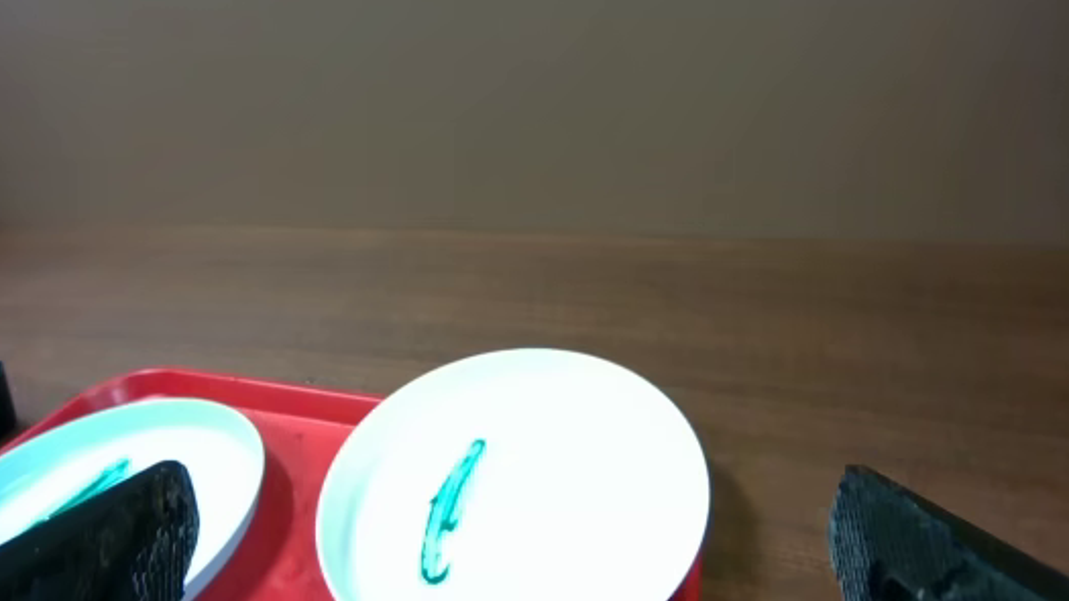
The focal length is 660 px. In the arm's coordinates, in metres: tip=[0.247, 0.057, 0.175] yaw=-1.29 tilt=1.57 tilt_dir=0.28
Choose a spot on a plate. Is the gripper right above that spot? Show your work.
Plate: pixel (512, 508)
Where the gripper would land: below the picture
Error right in the picture ≈ -0.018 m
Error up in the picture ≈ 0.169 m
Picture right, in the arm's axes = (cos(yaw), sin(yaw)) = (cos(-1.29), sin(-1.29)) = (0.277, -0.961)
Picture up, in the arm's axes = (-sin(yaw), cos(yaw)) = (0.961, 0.277)
Move = error right × picture right + error up × picture up = -0.018 × (0.277, -0.961) + 0.169 × (0.961, 0.277) = (0.157, 0.064) m
New position = tip + move = (0.247, 0.057) + (0.157, 0.064) = (0.404, 0.121) m
Distance to move = √(0.157² + 0.064²) = 0.170 m
Lined up (within 0.02 m)? 0.170 ≥ 0.02, so no
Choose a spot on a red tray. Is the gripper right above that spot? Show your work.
Red tray: pixel (267, 587)
Where the gripper would land: below the picture
Error right in the picture ≈ -0.134 m
Error up in the picture ≈ 0.139 m
Picture right, in the arm's axes = (cos(yaw), sin(yaw)) = (cos(-1.29), sin(-1.29)) = (0.277, -0.961)
Picture up, in the arm's axes = (-sin(yaw), cos(yaw)) = (0.961, 0.277)
Move = error right × picture right + error up × picture up = -0.134 × (0.277, -0.961) + 0.139 × (0.961, 0.277) = (0.096, 0.167) m
New position = tip + move = (0.247, 0.057) + (0.096, 0.167) = (0.343, 0.224) m
Distance to move = √(0.096² + 0.167²) = 0.193 m
Lined up (within 0.02 m)? 0.193 ≥ 0.02, so no
